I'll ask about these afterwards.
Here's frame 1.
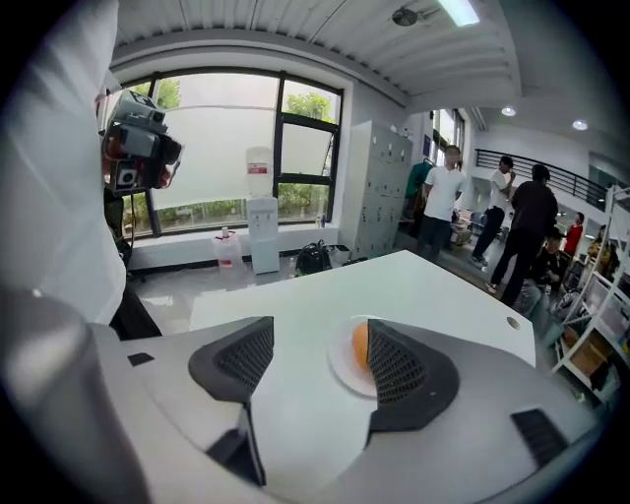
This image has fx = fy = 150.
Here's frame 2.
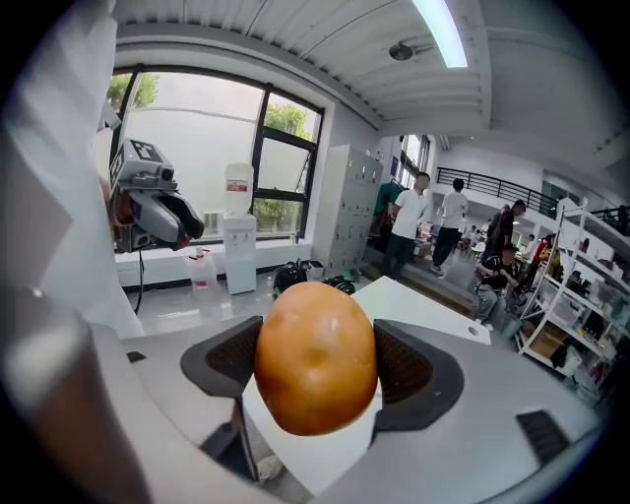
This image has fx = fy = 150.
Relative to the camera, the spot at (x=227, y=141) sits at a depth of 149.0 centimetres.
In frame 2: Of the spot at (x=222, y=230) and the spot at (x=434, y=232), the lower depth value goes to the spot at (x=222, y=230).
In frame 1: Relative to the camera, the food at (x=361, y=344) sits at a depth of 21.7 centimetres.
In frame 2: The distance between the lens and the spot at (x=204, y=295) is 134.8 centimetres.
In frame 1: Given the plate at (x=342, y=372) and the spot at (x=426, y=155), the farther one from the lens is the spot at (x=426, y=155).
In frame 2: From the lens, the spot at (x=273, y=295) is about 171.2 centimetres away.
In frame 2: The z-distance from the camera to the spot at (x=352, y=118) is 203.4 centimetres.
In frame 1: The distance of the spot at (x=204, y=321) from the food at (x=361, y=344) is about 32.2 centimetres.
